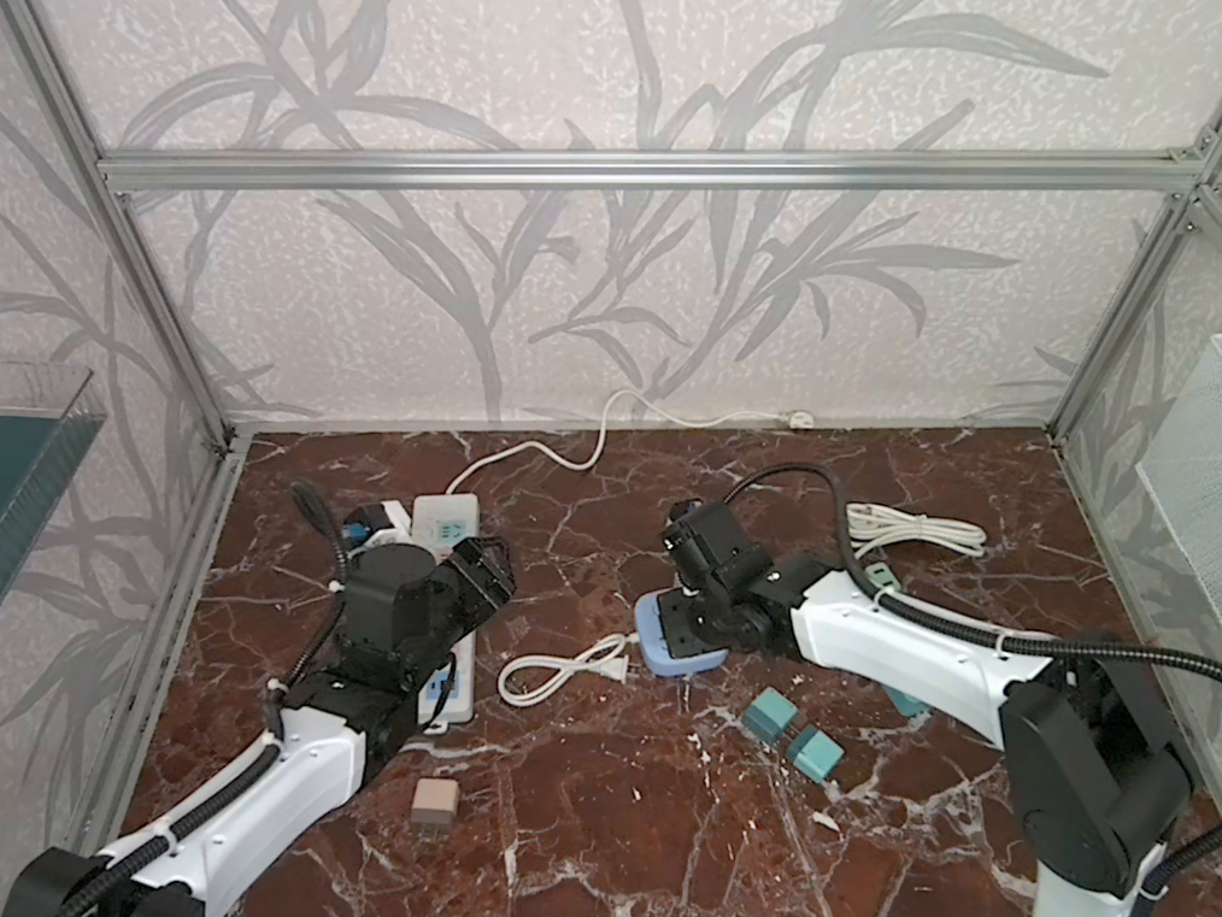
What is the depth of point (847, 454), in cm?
123.1
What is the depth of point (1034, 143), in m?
0.978
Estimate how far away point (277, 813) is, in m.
0.533
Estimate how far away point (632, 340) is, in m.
1.182
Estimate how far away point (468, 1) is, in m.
0.860
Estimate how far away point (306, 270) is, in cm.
109.1
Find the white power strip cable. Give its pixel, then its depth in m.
(798, 421), 1.259 m
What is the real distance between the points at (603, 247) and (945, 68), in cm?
41.2
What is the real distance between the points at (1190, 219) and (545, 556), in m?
0.831
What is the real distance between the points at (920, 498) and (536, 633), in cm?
54.3
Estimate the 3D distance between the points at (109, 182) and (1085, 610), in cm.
121.5
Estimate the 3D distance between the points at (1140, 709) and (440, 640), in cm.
50.0
